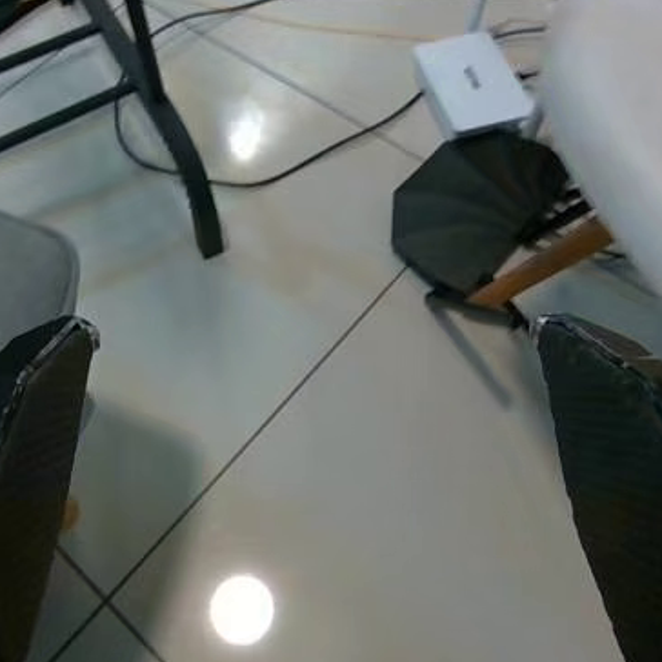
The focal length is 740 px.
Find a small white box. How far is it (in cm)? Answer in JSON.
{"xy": [471, 86], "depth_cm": 89.5}
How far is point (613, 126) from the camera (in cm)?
41.6
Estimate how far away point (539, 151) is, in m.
0.844
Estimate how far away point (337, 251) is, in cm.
82.3
